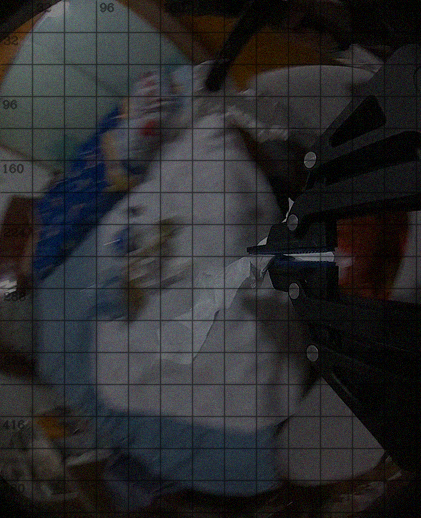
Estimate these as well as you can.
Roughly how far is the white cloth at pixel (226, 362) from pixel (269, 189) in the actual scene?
29.5 cm
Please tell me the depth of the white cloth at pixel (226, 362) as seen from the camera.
26.1 cm
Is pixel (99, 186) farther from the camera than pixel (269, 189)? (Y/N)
Y
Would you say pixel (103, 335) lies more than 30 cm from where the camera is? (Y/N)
Y
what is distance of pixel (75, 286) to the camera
69.9 cm
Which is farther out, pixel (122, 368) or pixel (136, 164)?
Pixel (136, 164)
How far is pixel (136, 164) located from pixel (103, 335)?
50.2 cm
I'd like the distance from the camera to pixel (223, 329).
27.6 cm
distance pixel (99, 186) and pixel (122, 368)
56.8 cm
